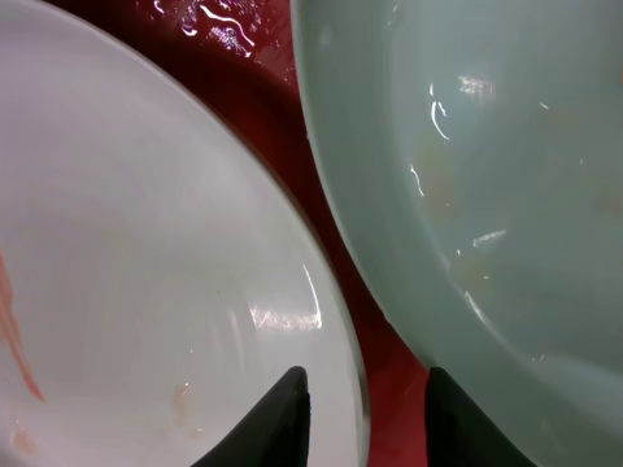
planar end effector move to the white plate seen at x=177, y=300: 0.049 metres to the left / 0.010 metres up
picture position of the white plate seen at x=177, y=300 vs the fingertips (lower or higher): higher
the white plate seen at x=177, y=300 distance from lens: 0.109 metres
